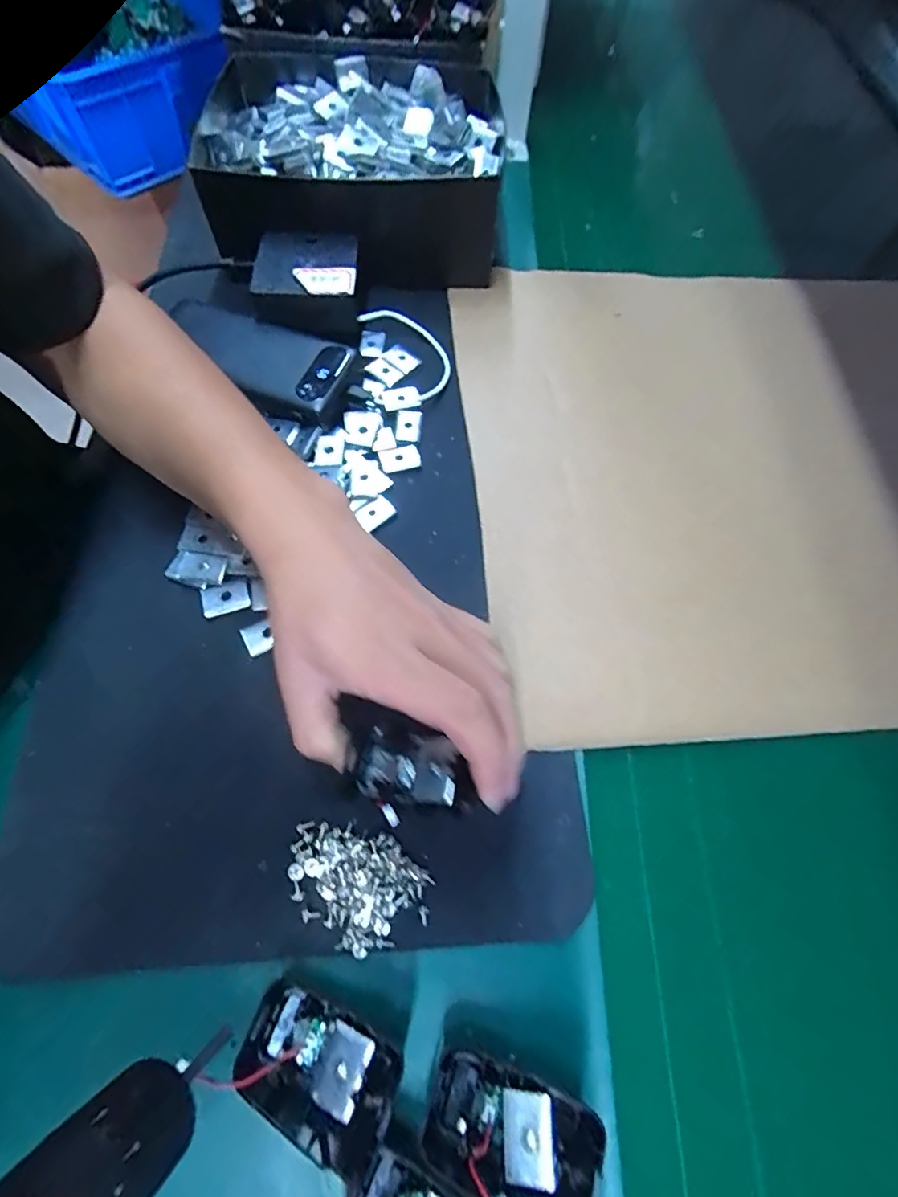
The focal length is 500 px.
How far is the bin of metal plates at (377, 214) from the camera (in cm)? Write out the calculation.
Endpoints: (192, 178), (500, 178)
Actual span ≈ 27.8 cm
Span in the image = 500 - 192 = 308 px
Distance = focal length × actual span / span in the image = 500 × 27.8 / 308 = 45.1 cm
